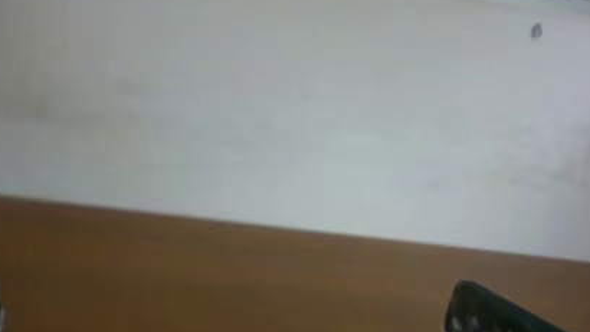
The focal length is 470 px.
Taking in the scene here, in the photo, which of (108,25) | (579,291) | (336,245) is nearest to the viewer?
(108,25)

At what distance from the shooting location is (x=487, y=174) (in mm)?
739

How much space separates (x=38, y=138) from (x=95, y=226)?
0.462 feet

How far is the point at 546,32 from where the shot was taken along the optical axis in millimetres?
681

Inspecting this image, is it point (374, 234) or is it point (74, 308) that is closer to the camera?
point (74, 308)

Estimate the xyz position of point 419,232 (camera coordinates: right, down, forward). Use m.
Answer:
(0.185, 0.099, 0.746)

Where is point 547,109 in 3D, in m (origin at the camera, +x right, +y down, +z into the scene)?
(0.363, -0.083, 0.723)

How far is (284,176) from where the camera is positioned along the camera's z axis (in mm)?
666

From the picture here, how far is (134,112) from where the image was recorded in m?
0.590

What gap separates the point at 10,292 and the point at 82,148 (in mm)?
225

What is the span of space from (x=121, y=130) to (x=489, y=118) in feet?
1.704

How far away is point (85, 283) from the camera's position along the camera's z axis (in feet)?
1.508

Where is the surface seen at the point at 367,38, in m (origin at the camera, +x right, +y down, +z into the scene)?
(0.095, -0.170, 0.627)

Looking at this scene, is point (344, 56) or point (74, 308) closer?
point (74, 308)

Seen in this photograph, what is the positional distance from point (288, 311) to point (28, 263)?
27.9 centimetres

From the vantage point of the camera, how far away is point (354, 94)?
25.57 inches

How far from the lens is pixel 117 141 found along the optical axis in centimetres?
59.8

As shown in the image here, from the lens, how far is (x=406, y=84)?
662 mm

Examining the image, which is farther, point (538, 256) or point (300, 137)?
point (538, 256)

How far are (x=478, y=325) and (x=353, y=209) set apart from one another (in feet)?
2.026

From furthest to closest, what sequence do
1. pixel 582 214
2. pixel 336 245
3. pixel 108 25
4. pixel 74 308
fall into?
1. pixel 582 214
2. pixel 336 245
3. pixel 108 25
4. pixel 74 308

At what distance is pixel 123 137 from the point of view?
59.7 centimetres

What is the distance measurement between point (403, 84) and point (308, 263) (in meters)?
0.276
